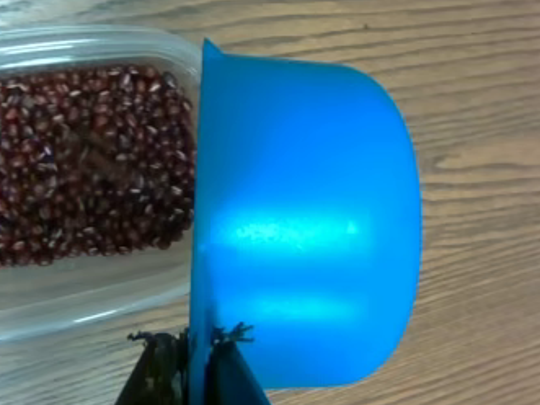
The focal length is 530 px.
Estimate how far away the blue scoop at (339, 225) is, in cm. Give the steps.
True size ≈ 4.6 cm
Edges: (196, 220), (419, 229)
Size in the image = sqrt((419 - 196)^2 + (229 - 220)^2) = 223 px
Distance from the camera = focal length * true size / size in the image = 530 * 4.6 / 223 = 10.9 cm
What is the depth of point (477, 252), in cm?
37.5
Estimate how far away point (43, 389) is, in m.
0.292
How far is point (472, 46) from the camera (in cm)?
34.6
